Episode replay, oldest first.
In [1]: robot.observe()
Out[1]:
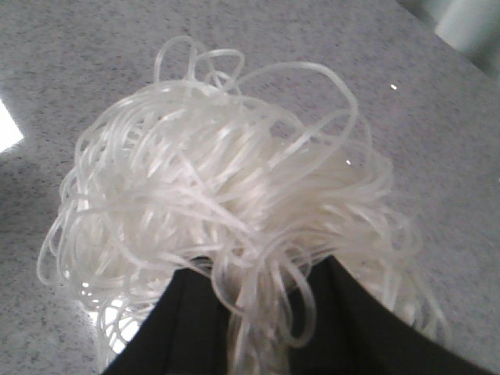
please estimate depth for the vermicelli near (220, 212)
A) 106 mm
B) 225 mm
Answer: A) 106 mm
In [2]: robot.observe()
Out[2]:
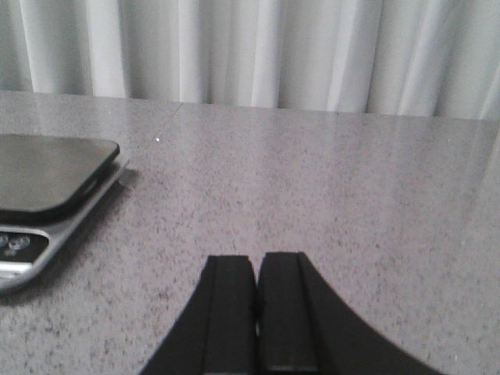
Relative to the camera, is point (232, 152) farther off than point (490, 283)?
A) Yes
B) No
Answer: A) Yes
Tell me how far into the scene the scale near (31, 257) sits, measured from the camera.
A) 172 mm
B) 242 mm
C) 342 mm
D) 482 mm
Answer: B) 242 mm
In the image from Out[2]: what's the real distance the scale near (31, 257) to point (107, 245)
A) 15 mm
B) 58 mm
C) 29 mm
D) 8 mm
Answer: B) 58 mm
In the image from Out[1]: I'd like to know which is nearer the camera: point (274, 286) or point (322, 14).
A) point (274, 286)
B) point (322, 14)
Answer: A) point (274, 286)
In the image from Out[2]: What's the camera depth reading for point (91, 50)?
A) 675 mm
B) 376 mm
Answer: A) 675 mm
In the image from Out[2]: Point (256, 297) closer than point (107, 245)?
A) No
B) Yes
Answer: B) Yes
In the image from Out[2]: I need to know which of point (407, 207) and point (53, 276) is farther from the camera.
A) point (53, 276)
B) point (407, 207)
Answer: B) point (407, 207)
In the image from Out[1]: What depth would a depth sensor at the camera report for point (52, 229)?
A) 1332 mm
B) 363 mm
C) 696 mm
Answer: B) 363 mm
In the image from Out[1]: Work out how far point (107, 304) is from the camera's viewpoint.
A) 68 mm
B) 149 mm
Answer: B) 149 mm
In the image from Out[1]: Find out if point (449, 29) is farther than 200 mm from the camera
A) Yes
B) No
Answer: A) Yes
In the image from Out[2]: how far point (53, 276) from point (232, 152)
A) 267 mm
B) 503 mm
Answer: A) 267 mm
